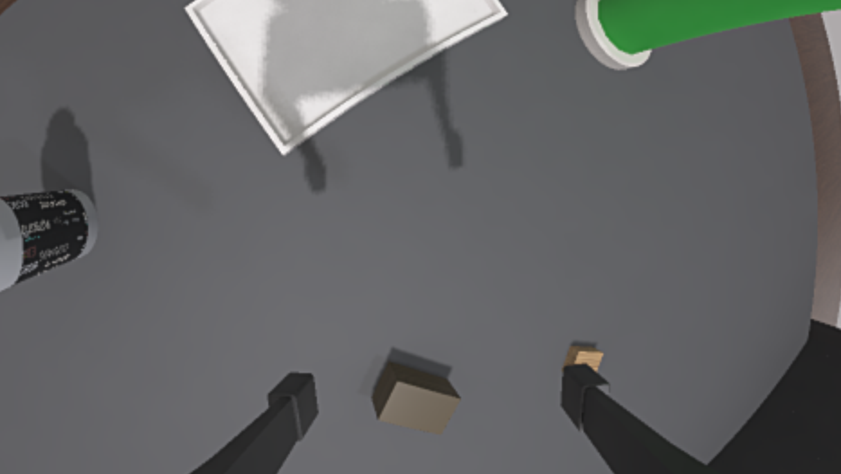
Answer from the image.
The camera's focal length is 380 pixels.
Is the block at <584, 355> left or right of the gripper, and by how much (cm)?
Right by 14.4 centimetres

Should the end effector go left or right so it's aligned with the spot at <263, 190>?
Left

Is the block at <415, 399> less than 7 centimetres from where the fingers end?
No

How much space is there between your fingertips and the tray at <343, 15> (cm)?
Roughly 25.7 centimetres

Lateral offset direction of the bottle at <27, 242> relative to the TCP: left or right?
Left

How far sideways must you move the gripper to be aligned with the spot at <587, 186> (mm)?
Right by 138 millimetres

